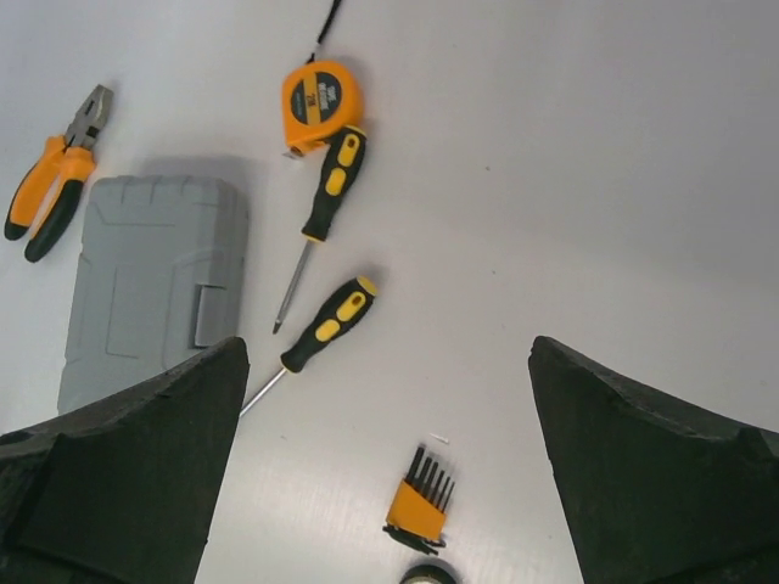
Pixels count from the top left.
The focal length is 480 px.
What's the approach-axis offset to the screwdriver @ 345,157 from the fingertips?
0.195 meters.
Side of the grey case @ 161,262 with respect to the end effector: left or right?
Left.
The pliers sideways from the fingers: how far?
0.274 meters to the left.
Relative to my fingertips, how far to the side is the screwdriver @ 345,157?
0.030 meters to the left.
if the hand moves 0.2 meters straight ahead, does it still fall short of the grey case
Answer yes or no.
No.
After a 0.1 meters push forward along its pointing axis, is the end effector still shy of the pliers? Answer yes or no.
Yes.
